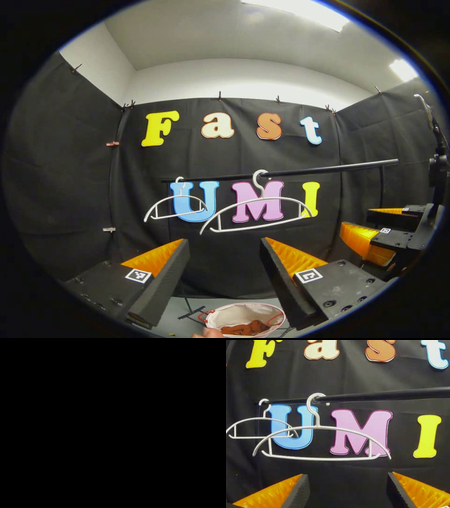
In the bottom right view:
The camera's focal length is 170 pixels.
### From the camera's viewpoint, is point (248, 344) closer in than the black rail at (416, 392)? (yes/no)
no

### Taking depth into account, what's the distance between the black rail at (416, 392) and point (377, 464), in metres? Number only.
0.784

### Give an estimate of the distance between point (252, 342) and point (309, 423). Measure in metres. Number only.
0.816

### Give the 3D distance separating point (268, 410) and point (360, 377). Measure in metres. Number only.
0.612

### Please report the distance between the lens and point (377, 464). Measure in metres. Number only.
0.926

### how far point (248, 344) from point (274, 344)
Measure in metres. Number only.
0.242

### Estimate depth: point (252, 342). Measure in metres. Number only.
0.970

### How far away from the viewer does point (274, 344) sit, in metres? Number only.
0.955

